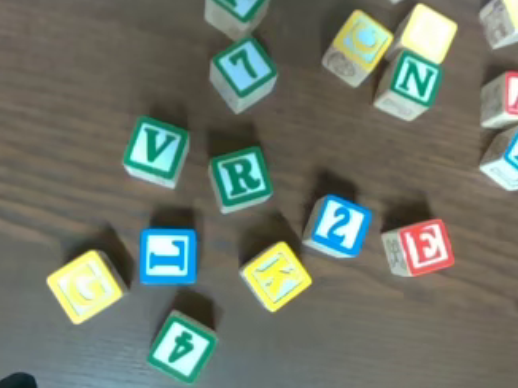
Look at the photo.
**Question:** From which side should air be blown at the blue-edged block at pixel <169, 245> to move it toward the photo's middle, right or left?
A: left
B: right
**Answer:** A: left

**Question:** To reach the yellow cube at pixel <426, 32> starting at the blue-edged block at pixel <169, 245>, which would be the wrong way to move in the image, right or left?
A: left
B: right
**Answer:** A: left

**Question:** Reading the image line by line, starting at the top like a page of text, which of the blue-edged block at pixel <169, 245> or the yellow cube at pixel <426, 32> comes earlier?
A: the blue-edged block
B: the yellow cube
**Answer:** B: the yellow cube

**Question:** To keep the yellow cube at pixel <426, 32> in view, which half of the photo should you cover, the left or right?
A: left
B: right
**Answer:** A: left

